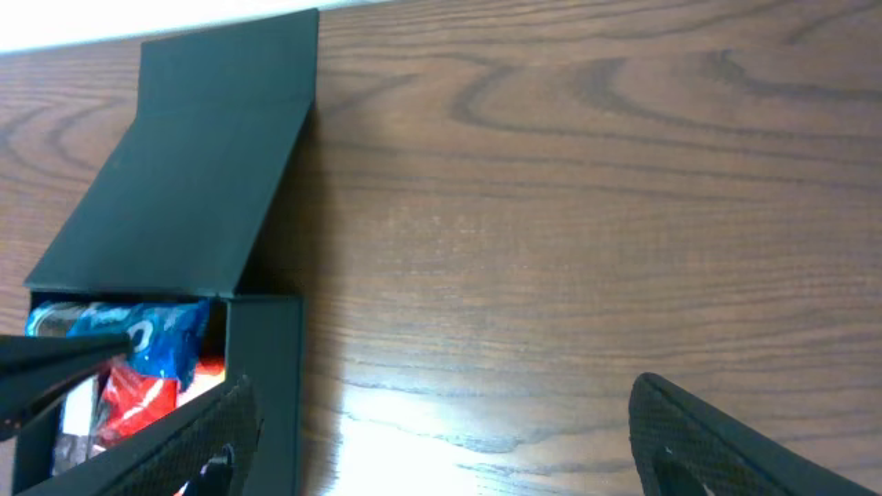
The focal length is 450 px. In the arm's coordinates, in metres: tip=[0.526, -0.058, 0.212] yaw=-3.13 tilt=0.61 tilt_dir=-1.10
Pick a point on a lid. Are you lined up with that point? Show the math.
Lid: at (160, 229)
Where the gripper would land if it went straight down: (534, 332)
Error right in the image: about -0.269 m
Error up in the image: about 0.071 m
Image right, in the arm's axes = (cos(yaw), sin(yaw)) = (cos(-3.13), sin(-3.13)) = (-1.000, -0.012)
Image up, in the arm's axes = (-sin(yaw), cos(yaw)) = (0.012, -1.000)
Move = error right * image right + error up * image up = -0.269 * (-1.000, -0.012) + 0.071 * (0.012, -1.000) = (0.270, -0.068) m
Goal = tip + move = (0.526, -0.058) + (0.270, -0.068) = (0.796, -0.126) m
Distance to move = sqrt(0.270^2 + (-0.068)^2) = 0.278 m
Lined up (within 0.02 m)? 0.278 >= 0.02, so no
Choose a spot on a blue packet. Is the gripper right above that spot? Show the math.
Blue packet: at (163, 325)
Where the gripper would land if it went straight down: (534, 332)
Error right in the image: about -0.220 m
Error up in the image: about 0.004 m
Image right, in the arm's axes = (cos(yaw), sin(yaw)) = (cos(-3.13), sin(-3.13)) = (-1.000, -0.012)
Image up, in the arm's axes = (-sin(yaw), cos(yaw)) = (0.012, -1.000)
Move = error right * image right + error up * image up = -0.220 * (-1.000, -0.012) + 0.004 * (0.012, -1.000) = (0.220, -0.001) m
Goal = tip + move = (0.526, -0.058) + (0.220, -0.001) = (0.746, -0.059) m
Distance to move = sqrt(0.220^2 + (-0.001)^2) = 0.220 m
Lined up (within 0.02 m)? 0.220 >= 0.02, so no
